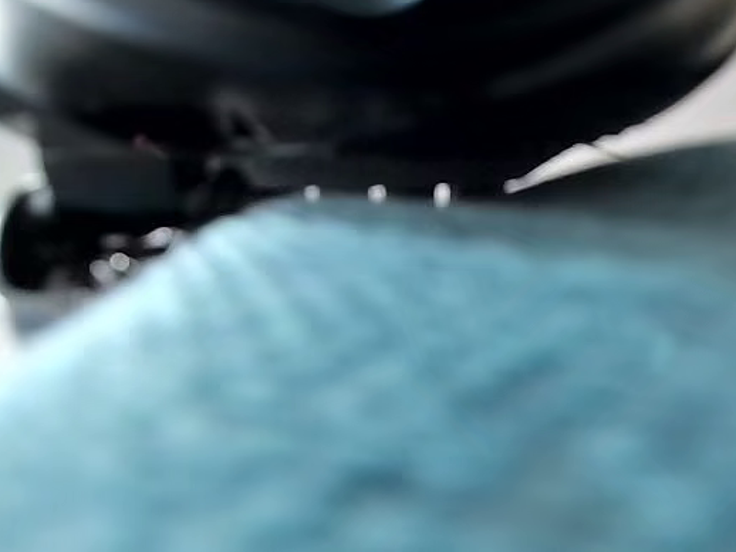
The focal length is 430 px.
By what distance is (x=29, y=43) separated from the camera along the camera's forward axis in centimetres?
4.8

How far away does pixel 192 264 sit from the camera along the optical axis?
0.222ft

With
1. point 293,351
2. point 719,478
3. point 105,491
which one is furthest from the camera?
point 105,491

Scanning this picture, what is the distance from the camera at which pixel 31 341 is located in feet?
0.291

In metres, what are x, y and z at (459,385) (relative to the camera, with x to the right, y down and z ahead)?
(0.009, 0.011, 0.042)

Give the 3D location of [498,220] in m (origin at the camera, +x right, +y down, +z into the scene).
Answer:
(0.023, -0.010, 0.074)

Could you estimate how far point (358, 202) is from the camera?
7.8cm

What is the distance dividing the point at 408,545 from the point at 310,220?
2.07 inches

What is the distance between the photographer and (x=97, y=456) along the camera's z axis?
0.262 feet

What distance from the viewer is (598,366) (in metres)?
0.042

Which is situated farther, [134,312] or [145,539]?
[134,312]

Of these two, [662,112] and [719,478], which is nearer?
[719,478]

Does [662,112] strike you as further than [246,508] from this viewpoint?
Yes

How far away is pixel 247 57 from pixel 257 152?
0.69 inches

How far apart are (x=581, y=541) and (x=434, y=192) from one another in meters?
0.059

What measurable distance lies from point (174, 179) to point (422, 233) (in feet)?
0.138

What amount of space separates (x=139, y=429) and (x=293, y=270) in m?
0.046

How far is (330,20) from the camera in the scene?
0.157 feet

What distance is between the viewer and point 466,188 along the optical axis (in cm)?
7.6

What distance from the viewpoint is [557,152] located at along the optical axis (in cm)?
6.7

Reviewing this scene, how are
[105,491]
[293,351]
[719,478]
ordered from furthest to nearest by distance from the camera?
[105,491], [293,351], [719,478]

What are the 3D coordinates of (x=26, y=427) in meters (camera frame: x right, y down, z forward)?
(-0.061, 0.027, 0.083)
